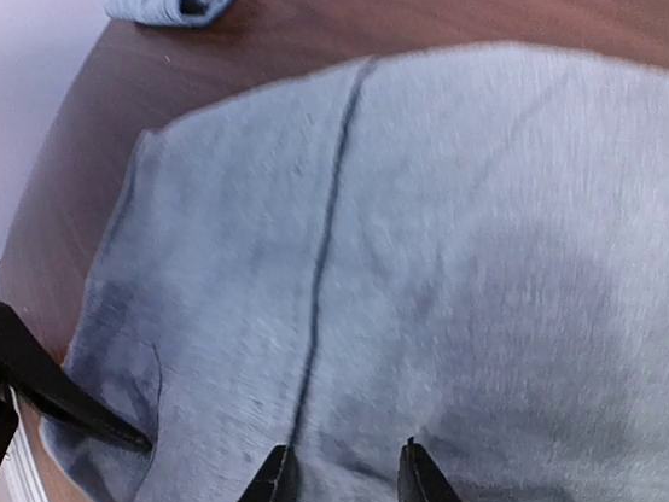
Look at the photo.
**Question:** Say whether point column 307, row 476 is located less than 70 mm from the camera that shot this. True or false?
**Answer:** false

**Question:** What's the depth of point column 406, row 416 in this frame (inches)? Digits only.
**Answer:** 4.4

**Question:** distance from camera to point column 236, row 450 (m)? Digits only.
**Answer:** 0.129

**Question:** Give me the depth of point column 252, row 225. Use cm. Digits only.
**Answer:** 15.1

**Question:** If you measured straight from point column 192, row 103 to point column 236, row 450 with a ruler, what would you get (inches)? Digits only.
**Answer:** 8.5

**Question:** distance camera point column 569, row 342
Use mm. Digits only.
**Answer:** 93

